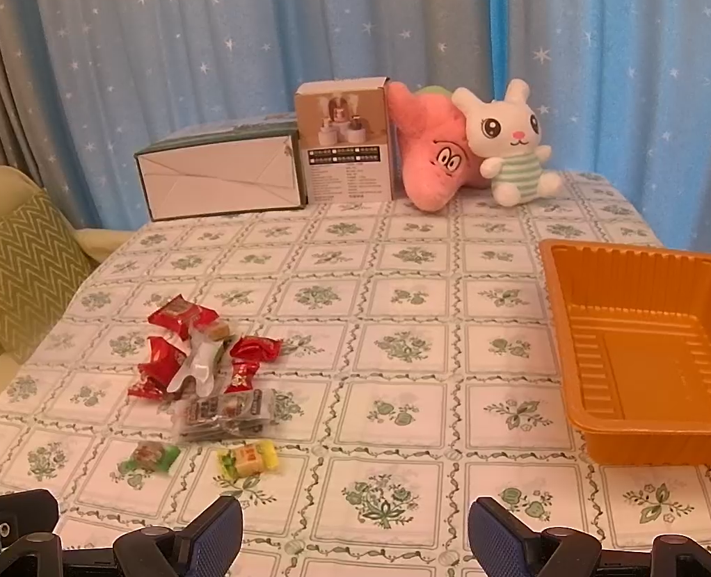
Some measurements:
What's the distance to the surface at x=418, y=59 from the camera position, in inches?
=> 36.5 in
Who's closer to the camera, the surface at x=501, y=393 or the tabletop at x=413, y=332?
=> the surface at x=501, y=393
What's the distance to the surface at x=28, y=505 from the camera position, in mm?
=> 155 mm
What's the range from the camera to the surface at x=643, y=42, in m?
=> 0.771 m
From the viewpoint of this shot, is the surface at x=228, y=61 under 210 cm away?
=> yes
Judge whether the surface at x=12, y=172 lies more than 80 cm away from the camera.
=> yes
